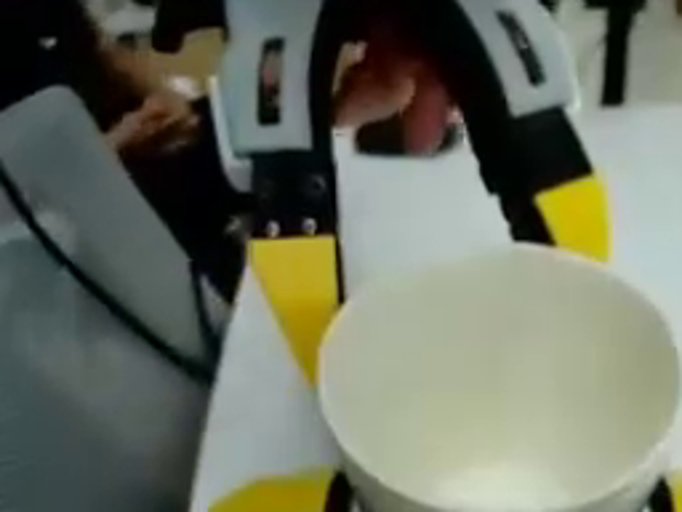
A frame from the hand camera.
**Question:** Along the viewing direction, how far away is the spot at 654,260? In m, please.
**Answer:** Roughly 0.325 metres

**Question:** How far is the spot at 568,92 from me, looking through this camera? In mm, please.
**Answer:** Roughly 142 millimetres

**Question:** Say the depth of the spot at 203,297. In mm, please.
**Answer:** Roughly 336 millimetres

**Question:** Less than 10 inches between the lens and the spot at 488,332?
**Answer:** Yes

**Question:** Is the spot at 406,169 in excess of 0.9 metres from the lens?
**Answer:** No

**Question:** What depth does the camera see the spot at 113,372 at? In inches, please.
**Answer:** Roughly 10.0 inches

